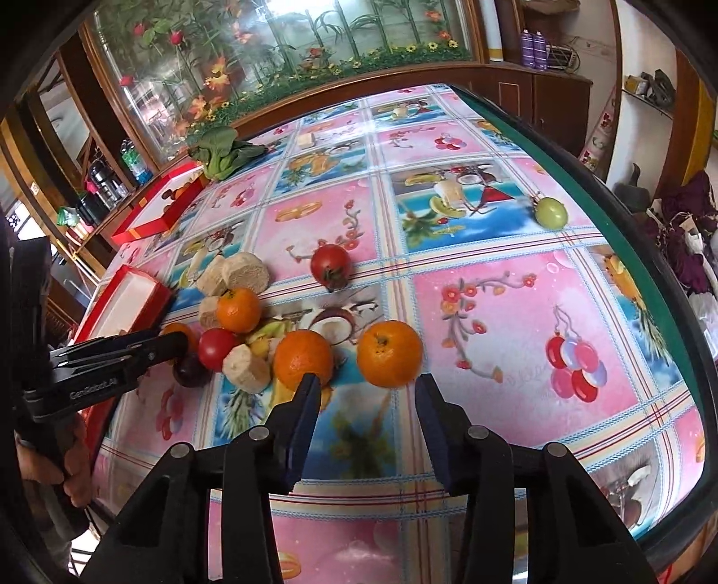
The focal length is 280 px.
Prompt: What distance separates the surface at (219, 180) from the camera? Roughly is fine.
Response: Roughly 43 centimeters.

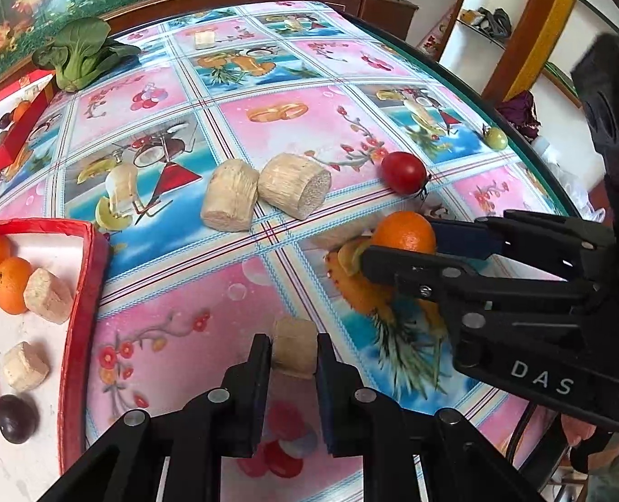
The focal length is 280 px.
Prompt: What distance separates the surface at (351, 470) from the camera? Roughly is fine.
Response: Roughly 10 centimeters.

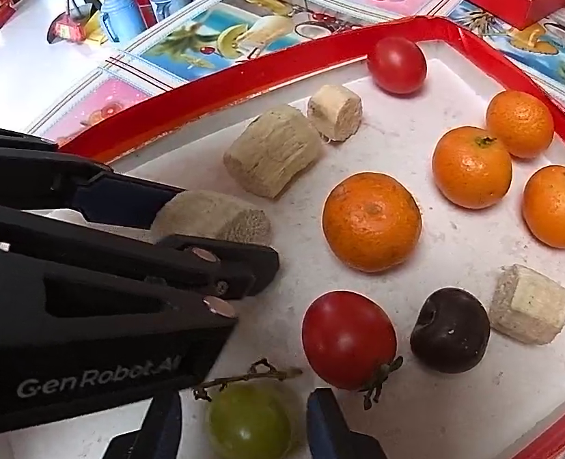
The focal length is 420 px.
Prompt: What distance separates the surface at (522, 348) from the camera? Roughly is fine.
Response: Roughly 14 centimeters.

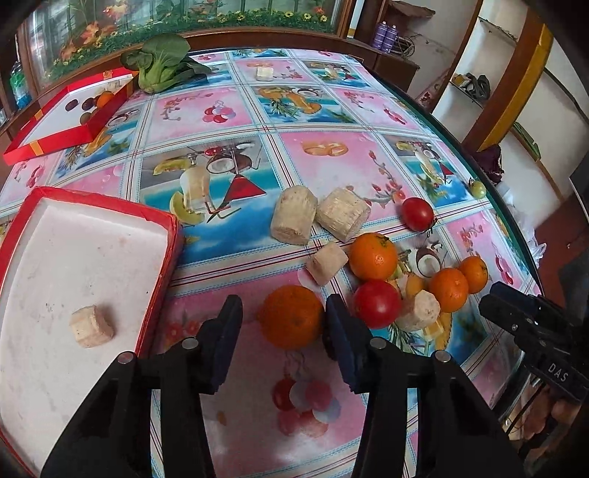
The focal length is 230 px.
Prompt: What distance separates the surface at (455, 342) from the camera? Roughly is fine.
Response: Roughly 13 centimeters.

